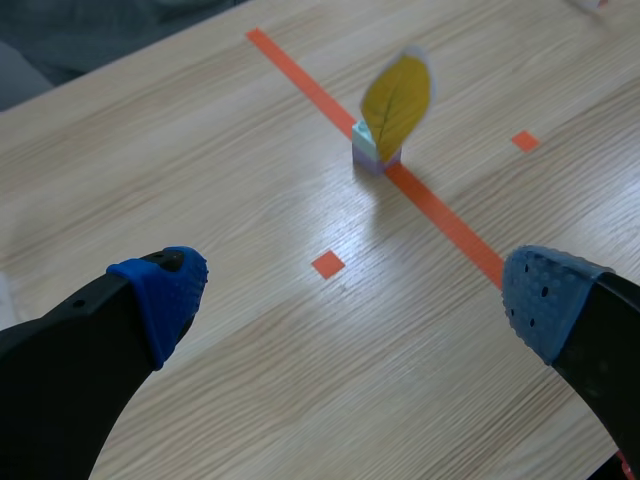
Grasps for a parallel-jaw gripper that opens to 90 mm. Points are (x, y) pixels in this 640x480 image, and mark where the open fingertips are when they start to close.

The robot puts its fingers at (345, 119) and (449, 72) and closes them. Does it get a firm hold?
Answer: Yes

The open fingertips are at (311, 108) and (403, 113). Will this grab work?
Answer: No

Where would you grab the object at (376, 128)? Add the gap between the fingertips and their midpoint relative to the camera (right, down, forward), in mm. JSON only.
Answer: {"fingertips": [[348, 91], [439, 100]], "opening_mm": 67, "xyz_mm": [50, -112, 287]}

